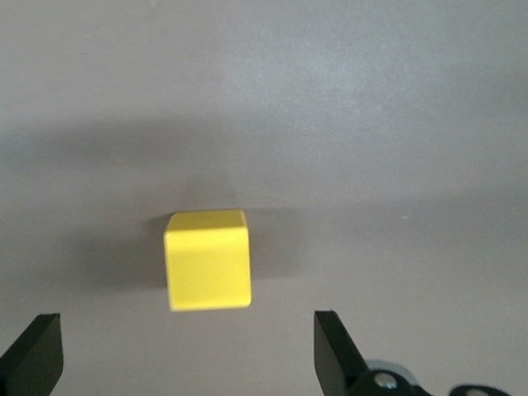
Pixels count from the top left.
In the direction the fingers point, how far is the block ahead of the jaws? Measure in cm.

8.9

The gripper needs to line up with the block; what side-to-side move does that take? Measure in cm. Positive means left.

-0.8

